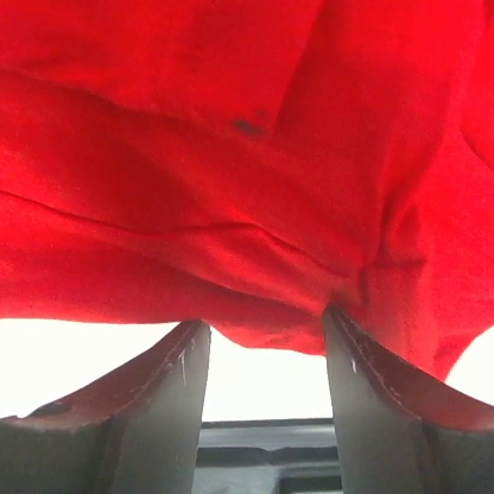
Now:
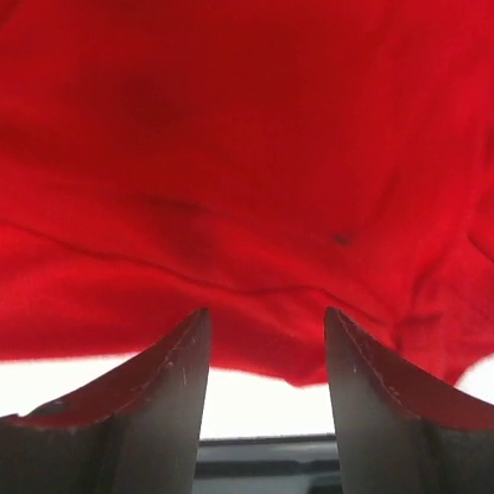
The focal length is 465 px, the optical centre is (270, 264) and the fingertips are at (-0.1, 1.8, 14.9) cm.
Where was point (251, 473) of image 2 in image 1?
[208, 462]
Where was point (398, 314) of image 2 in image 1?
[362, 256]
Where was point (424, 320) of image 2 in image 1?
[399, 264]
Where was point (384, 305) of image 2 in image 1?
[343, 246]
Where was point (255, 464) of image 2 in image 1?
[213, 453]
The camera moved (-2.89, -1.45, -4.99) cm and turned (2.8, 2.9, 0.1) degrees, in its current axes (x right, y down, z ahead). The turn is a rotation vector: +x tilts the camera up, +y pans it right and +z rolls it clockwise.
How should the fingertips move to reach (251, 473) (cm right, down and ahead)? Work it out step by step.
Same point in image 1: (208, 462)
Lens distortion: small
Corrected for the turn = (208, 462) rotated by (-2.8, -2.9, -0.1) degrees = (183, 491)
Shift in x = 183 − 251 = -68 px
Pixels from centre = 183 − 270 = -87 px
Depth = (focal length × move right − pixels from centre × move ahead) ÷ shift = (465 × (-2.89) − (-87) × (-4.99)) ÷ (-68) = (-1343.85 − 434.13) ÷ (-68) = -1777.98 ÷ (-68) = 26.1 cm
Right of the camera = (x − centre x) × depth ÷ focal length = (251 − 270) × 26.1 ÷ 465 = -1.1 cm
Down from the camera = (y − centre y) × depth ÷ focal length = (473 − 264) × 26.1 ÷ 465 = 11.7 cm
From the fingertips = (right, down, depth) − fingertips = (-1.1, 11.7, 26.1) − (-0.1, 1.8, 14.9) = (-1.0, 9.9, 11.2) cm
Between the fingers? no
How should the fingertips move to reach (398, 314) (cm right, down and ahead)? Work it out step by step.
Same point in image 1: (362, 256)
Lens distortion: small
Corrected for the turn = (362, 256) rotated by (-2.8, -2.9, -0.1) degrees = (338, 279)
Shift in x = 338 − 398 = -60 px
Pixels from centre = 338 − 270 = 68 px
Depth = (focal length × move right − pixels from centre × move ahead) ÷ shift = (465 × (-2.89) − 68 × (-4.99)) ÷ (-60) = (-1343.85 − (-339.32)) ÷ (-60) = -1004.53 ÷ (-60) = 16.7 cm
Right of the camera = (x − centre x) × depth ÷ focal length = (398 − 270) × 16.7 ÷ 465 = 4.6 cm
Down from the camera = (y − centre y) × depth ÷ focal length = (314 − 264) × 16.7 ÷ 465 = 1.8 cm
From the fingertips = (right, down, depth) − fingertips = (4.6, 1.8, 16.7) − (-0.1, 1.8, 14.9) = (4.7, 0.0, 1.8) cm
Between the fingers? maybe
